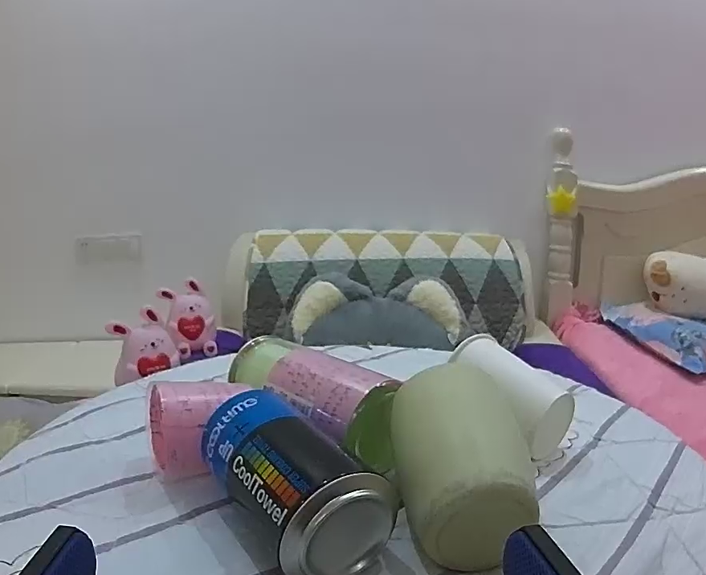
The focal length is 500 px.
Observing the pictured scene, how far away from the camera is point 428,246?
1.195 metres

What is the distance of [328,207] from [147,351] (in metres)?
0.698

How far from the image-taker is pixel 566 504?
0.854 feet

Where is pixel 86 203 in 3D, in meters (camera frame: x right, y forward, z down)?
(-0.783, 1.330, -0.286)

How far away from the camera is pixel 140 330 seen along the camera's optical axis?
29.09 inches

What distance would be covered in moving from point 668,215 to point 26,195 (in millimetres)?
1929

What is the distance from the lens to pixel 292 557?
188 millimetres

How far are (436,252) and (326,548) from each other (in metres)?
1.030

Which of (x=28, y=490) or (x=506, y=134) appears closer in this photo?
(x=28, y=490)

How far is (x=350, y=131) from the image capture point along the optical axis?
125.7cm

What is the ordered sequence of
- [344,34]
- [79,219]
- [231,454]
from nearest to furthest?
1. [231,454]
2. [344,34]
3. [79,219]

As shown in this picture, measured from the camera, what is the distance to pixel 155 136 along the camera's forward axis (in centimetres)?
128.1

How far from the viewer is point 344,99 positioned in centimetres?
124.1

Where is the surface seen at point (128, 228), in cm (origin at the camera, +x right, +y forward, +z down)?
(-64.2, 134.1, -19.2)

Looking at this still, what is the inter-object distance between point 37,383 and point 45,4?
121.8cm

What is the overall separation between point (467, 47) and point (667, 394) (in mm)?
953

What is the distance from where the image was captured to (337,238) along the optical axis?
48.39 inches

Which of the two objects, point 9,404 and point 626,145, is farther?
point 626,145

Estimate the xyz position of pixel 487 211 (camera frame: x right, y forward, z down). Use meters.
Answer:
(0.354, 1.276, -0.210)

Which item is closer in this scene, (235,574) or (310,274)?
(235,574)

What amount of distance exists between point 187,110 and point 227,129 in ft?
0.436

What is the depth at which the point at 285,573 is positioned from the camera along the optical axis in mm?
191

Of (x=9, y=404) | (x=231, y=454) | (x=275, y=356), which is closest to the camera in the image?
(x=231, y=454)
